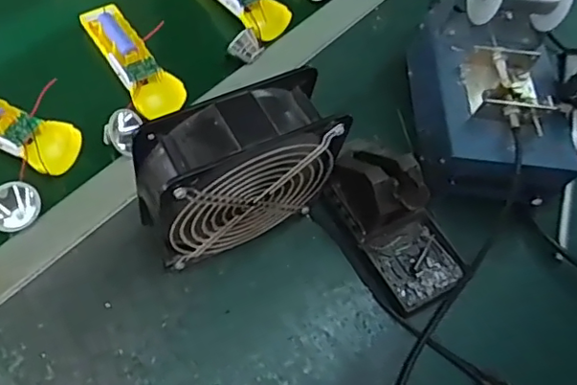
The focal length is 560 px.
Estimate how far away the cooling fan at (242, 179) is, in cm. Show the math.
Opposite edges: (138, 206), (352, 119)
Actual size: about 18.6 cm
Size in the image = sqrt((352 - 138)^2 + (206 - 119)^2) = 231 px
Distance = focal length * actual size / size in the image = 560 * 18.6 / 231 = 45.1 cm
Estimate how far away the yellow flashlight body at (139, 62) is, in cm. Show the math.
Opposite edges: (102, 6), (169, 113)
Actual size: about 13.7 cm
Size in the image = sqrt((169 - 102)^2 + (113 - 6)^2) = 126 px
Distance = focal length * actual size / size in the image = 560 * 13.7 / 126 = 60.9 cm
